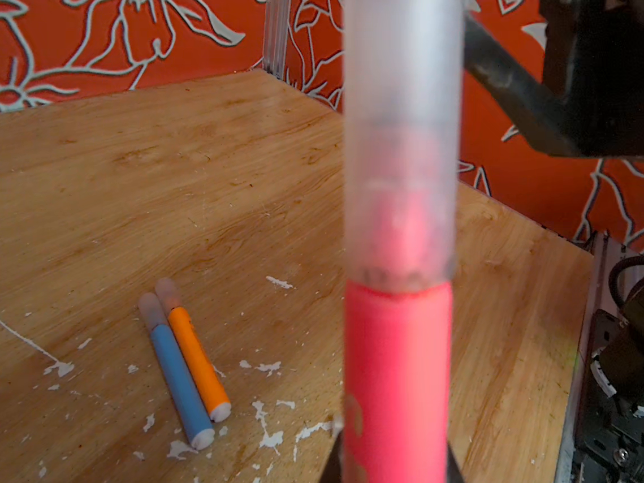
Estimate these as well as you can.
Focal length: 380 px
The estimated depth of the pink pen at column 394, row 404 from the camera is 0.047 m.
The frosted cap at column 400, row 110 is at a depth of 0.042 m.
From the lens, the spot at pixel column 524, row 373 is about 0.358 m away.
The depth at the blue pen at column 177, row 374 is 0.305 m.
Measured from the camera, the spot at pixel column 7, row 345 is 0.320 m away.
